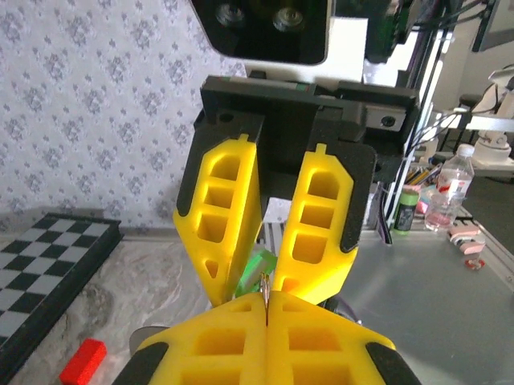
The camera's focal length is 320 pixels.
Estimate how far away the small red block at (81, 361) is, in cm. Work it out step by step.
Real span: about 3.8 cm
Opposite edges: (73, 356), (95, 371)
Apparent span = sqrt((95 - 73)^2 + (371 - 356)^2) = 27 px
Distance from the camera = focal length * real span / apparent span = 320 * 3.8 / 27 = 45.0 cm
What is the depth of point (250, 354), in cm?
6.0
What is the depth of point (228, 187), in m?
0.117
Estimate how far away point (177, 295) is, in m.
0.590
